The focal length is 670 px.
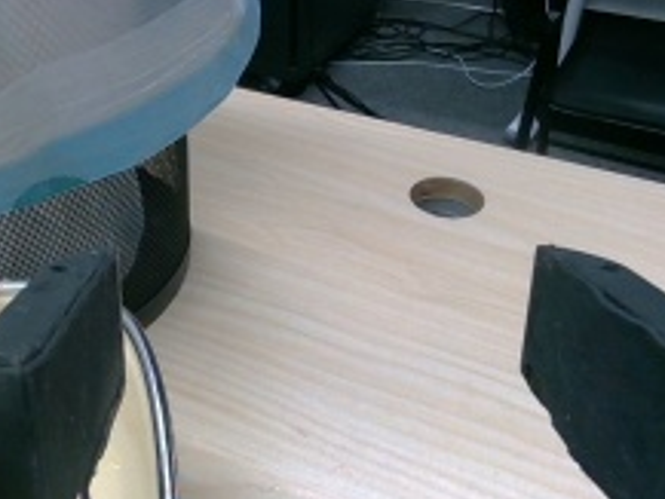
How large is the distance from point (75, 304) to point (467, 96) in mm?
2054

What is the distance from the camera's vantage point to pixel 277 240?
1.365 feet

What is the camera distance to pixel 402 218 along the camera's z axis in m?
0.438

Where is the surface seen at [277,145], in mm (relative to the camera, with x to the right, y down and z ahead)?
(-43, -80, 510)

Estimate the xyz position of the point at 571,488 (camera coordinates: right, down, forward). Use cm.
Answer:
(9.9, 10.0, 29.0)

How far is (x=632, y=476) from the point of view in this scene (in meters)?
0.078

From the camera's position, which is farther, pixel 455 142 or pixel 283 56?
pixel 283 56

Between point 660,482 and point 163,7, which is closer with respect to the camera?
point 660,482

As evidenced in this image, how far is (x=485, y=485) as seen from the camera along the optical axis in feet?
0.949

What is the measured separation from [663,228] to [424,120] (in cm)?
151.1

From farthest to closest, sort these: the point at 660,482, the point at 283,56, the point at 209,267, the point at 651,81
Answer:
1. the point at 283,56
2. the point at 651,81
3. the point at 209,267
4. the point at 660,482

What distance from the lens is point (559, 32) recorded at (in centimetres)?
110.8

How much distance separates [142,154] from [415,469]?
0.176 meters

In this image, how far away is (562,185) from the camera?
18.67 inches

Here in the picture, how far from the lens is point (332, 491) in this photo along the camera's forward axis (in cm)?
28.2

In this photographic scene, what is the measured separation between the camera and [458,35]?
2386 mm

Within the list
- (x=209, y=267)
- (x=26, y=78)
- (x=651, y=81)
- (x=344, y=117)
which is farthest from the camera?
(x=651, y=81)

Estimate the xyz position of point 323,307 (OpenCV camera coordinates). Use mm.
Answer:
(-6, 32, 370)

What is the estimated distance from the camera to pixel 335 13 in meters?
2.031

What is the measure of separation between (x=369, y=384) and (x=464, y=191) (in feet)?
0.617

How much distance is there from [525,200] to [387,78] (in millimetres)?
1749

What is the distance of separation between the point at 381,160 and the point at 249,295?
6.71 inches

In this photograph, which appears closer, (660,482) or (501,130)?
(660,482)
